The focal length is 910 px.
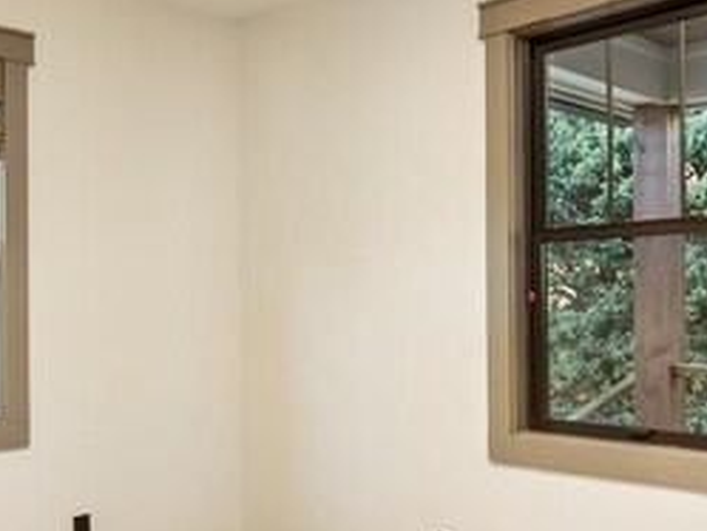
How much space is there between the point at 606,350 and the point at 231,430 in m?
1.85

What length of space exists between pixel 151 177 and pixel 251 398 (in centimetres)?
108

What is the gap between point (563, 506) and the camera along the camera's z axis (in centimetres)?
295

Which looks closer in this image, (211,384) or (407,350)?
(407,350)

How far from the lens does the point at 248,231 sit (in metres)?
4.20

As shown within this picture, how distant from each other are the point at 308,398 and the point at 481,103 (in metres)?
1.44

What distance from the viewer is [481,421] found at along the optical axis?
3207 mm

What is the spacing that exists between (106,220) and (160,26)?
882mm

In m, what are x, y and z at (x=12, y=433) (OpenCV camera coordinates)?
(-1.30, 0.64, 3.43)

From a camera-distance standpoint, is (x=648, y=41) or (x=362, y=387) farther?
(x=362, y=387)

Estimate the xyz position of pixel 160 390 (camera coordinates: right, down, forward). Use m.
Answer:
(-0.84, 0.55, 3.91)

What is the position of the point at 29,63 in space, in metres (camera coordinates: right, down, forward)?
(-1.24, -0.76, 3.55)

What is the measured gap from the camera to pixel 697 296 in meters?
2.82

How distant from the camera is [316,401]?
3822 millimetres

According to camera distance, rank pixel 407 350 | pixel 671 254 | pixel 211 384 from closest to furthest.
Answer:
pixel 671 254
pixel 407 350
pixel 211 384

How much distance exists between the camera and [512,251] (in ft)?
10.3

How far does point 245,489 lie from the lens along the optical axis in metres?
4.14

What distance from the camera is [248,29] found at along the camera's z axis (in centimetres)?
425

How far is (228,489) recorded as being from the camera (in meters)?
4.11

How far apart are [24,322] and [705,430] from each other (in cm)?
246

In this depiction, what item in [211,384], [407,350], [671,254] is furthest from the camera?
[211,384]

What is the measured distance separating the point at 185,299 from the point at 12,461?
1.01 m
